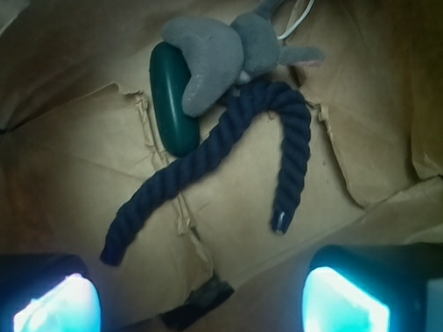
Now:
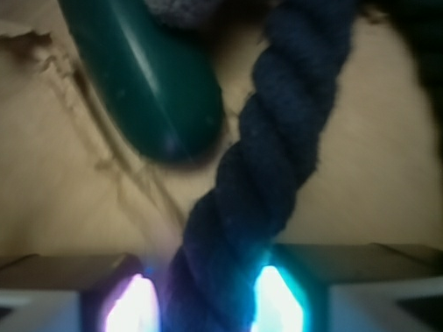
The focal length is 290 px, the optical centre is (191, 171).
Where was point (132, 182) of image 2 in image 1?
[158, 155]
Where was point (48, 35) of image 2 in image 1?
[142, 92]
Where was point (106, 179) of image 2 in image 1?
[149, 151]
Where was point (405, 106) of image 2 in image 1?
[270, 156]
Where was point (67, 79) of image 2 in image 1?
[144, 110]
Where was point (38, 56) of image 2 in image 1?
[136, 98]
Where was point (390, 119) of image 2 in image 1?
[262, 159]
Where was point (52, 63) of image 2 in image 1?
[140, 102]
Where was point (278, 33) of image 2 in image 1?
[219, 123]
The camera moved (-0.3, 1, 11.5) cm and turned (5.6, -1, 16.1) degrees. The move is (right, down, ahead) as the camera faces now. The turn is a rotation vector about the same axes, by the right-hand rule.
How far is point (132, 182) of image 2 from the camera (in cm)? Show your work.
Same point in image 1: (158, 155)
Lens distortion: small
Without the rotation = (158, 155) rotated by (-5.6, 1, -16.1) degrees = (164, 192)
Disparity in x = 164 - 132 = 32 px
Pixels from centre = 164 - 191 = -27 px
Depth = (focal length · move right - pixels from centre · move ahead) / disparity = (290 · (-0.3) - (-27) · 11.5) / 32 = (-87 - (-310.5)) / 32 = 223.5 / 32 = 7.0 cm
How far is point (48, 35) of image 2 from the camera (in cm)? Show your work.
Same point in image 1: (142, 92)
Lens distortion: too large to triangulate
Depth ≈ 6.6 cm
